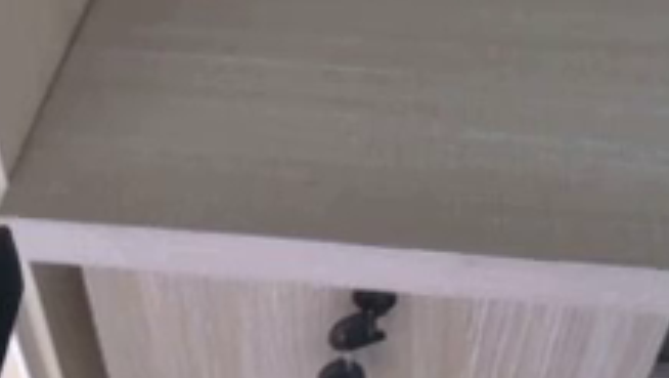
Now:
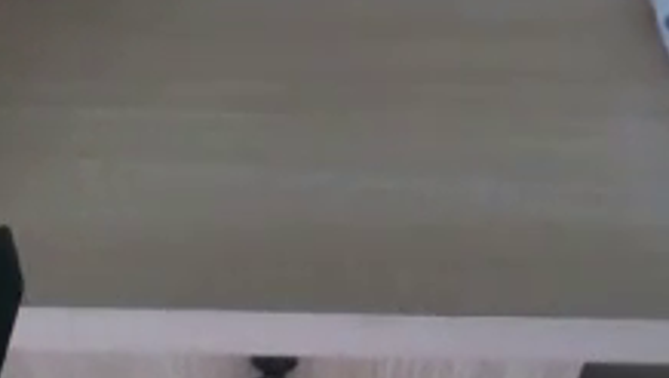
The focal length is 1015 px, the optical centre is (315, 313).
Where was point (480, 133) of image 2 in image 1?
[582, 97]
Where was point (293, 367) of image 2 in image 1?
[392, 303]
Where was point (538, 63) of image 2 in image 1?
[641, 35]
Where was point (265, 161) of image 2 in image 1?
[375, 110]
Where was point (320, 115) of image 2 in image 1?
[429, 71]
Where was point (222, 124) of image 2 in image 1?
[335, 74]
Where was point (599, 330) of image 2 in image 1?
out of view
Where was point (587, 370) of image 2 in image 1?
out of view
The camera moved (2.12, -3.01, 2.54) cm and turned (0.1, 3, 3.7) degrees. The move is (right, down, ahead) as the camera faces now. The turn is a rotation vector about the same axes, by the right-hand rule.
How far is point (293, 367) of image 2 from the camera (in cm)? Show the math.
In image 1: (392, 303)
Lens distortion: small
Corrected for the turn = (392, 303) rotated by (-0.1, -3, -3.7) degrees = (338, 302)
Shift in y = 302 - 367 = -65 px
Pixels from centre = 302 - 313 = -11 px
Depth = (focal length * move down - pixels from centre * move ahead) / shift = (1015 * (-3.01) - (-11) * 2.54) / (-65) = (-3055.15 - (-27.94)) / (-65) = -3027.21 / (-65) = 46.6 cm
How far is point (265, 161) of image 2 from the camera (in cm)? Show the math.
In image 1: (375, 110)
Lens distortion: small
Corrected for the turn = (375, 110) rotated by (-0.1, -3, -3.7) degrees = (309, 110)
Shift in y = 110 - 161 = -51 px
Pixels from centre = 110 - 313 = -203 px
Depth = (focal length * move down - pixels from centre * move ahead) / shift = (1015 * (-3.01) - (-203) * 2.54) / (-51) = (-3055.15 - (-515.62)) / (-51) = -2539.53 / (-51) = 49.8 cm
